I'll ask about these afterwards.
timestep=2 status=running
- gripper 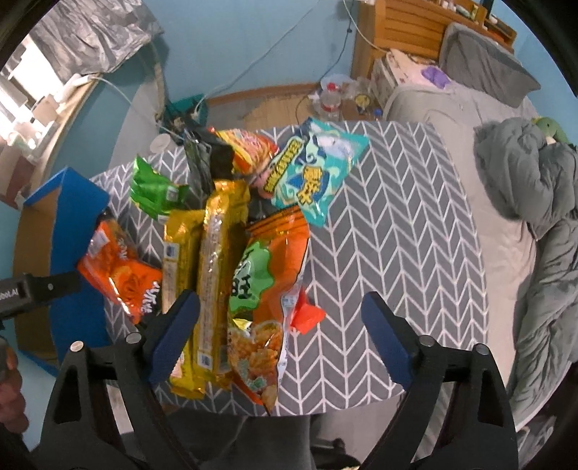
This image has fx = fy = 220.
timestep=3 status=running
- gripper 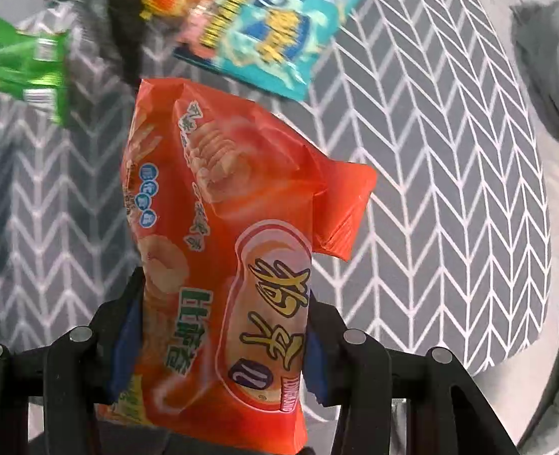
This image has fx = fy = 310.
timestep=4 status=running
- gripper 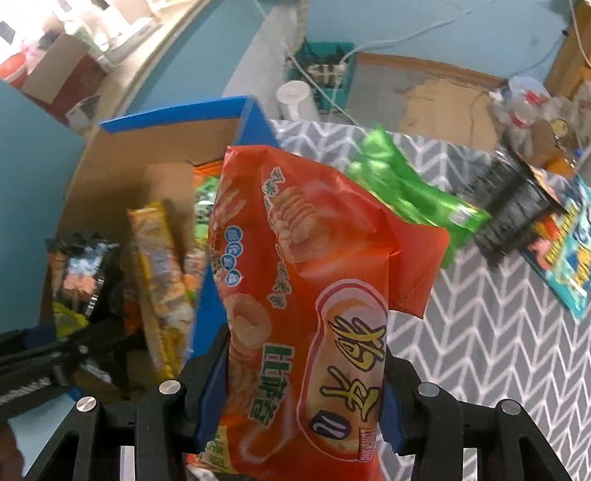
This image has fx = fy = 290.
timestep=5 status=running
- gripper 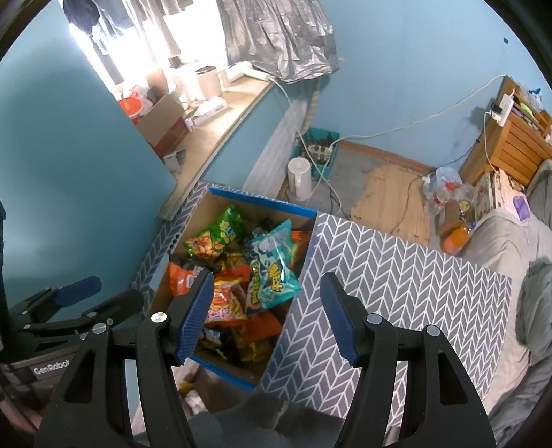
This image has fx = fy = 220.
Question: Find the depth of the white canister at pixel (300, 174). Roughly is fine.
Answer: Roughly 1.08 meters

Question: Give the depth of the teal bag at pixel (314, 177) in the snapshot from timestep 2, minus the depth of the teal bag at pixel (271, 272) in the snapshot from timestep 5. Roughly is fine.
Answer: -0.07 meters

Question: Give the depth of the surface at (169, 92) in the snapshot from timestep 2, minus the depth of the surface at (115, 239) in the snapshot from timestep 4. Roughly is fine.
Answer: 0.72 meters

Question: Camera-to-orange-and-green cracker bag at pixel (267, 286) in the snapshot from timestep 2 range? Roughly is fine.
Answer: Roughly 0.15 meters

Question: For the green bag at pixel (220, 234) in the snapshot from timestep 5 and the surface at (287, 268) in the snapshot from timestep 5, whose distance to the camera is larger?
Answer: The green bag at pixel (220, 234) in the snapshot from timestep 5

